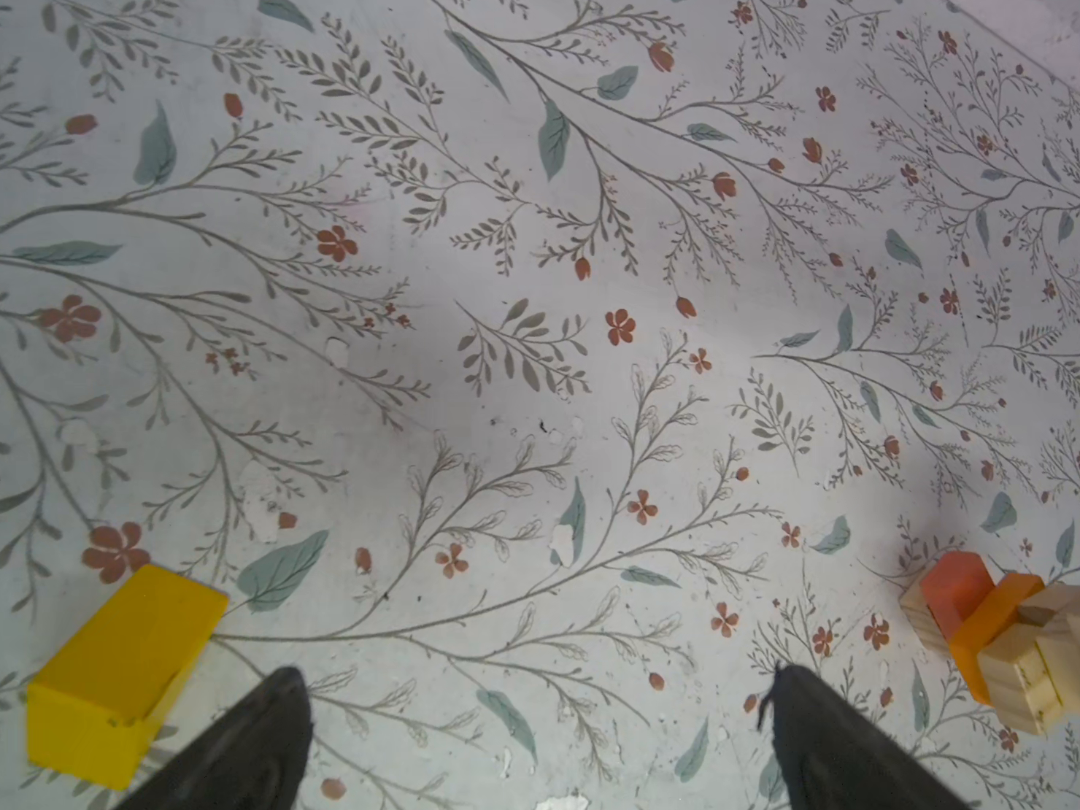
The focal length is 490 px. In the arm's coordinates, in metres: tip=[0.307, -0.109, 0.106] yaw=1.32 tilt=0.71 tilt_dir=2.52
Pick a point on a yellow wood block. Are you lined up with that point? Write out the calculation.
Yellow wood block: pixel (1042, 609)
Spot straight below the gripper: (462, 606)
Offset right in the picture ≈ 0.247 m
Offset up in the picture ≈ -0.007 m
Picture right, in the arm's axes = (cos(yaw), sin(yaw)) = (cos(1.32), sin(1.32)) = (0.248, 0.969)
Picture up, in the arm's axes = (-sin(yaw), cos(yaw)) = (-0.969, 0.248)
Move = offset right × picture right + offset up × picture up = 0.247 × (0.248, 0.969) + (-0.007) × (-0.969, 0.248) = (0.068, 0.238) m
Goal = tip + move = (0.307, -0.109) + (0.068, 0.238) = (0.375, 0.129) m
Length of the move = √(0.068² + 0.238²) = 0.248 m
Lined up (within 0.02 m)? 0.248 ≥ 0.02, so no
